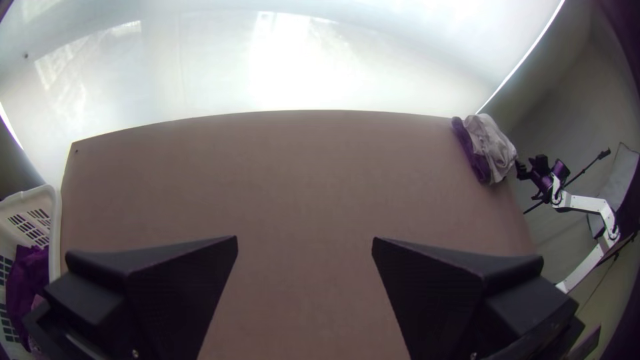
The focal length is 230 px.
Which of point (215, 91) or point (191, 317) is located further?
point (215, 91)

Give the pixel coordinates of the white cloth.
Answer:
[492,147]

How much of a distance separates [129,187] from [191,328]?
12.21 inches

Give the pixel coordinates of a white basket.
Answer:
(50, 200)

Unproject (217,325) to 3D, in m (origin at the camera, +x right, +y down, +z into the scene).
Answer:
(-0.103, 0.170, 0.225)

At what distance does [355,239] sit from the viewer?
13.04 inches

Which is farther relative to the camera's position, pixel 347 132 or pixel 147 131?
pixel 347 132

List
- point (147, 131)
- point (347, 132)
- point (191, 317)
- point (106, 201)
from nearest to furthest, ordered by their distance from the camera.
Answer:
point (191, 317) < point (106, 201) < point (147, 131) < point (347, 132)

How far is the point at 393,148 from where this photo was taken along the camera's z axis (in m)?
0.46

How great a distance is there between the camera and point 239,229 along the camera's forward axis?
0.967 feet

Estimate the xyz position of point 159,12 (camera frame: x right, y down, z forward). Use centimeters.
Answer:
(-27.4, -32.5, 27.5)

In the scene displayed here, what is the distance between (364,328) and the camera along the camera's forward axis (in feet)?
0.87

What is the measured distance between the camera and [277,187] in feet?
1.12

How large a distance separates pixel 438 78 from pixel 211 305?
882 mm

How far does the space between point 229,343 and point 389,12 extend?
28.28 inches

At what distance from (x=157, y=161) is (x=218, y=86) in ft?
0.85

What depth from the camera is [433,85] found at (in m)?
0.68

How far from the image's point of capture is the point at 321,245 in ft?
1.03

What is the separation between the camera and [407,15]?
1.425 feet
